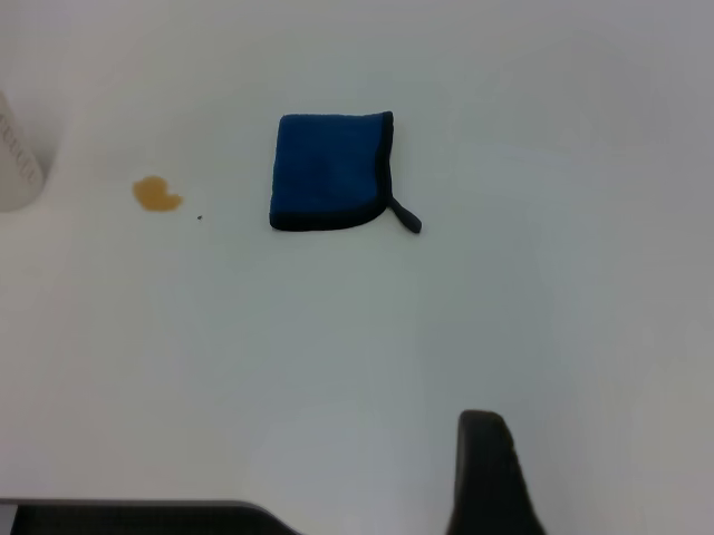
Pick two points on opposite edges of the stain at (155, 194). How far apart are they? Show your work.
Real size: about 3.0 cm
Edges: (143, 207), (166, 184)
Size in pixels = sqrt((166 - 143)^2 + (207 - 184)^2) = 33 px
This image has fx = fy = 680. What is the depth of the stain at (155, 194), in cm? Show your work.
Distance from the camera = focal length * real size / size in pixels = 680 * 3.0 / 33 = 61.8 cm
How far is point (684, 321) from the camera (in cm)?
51.8
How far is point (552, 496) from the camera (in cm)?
45.7
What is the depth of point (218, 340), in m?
0.536
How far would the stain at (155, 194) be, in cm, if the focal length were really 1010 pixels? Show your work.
Distance from the camera = focal length * real size / size in pixels = 1010 * 3.0 / 33 = 91.8 cm
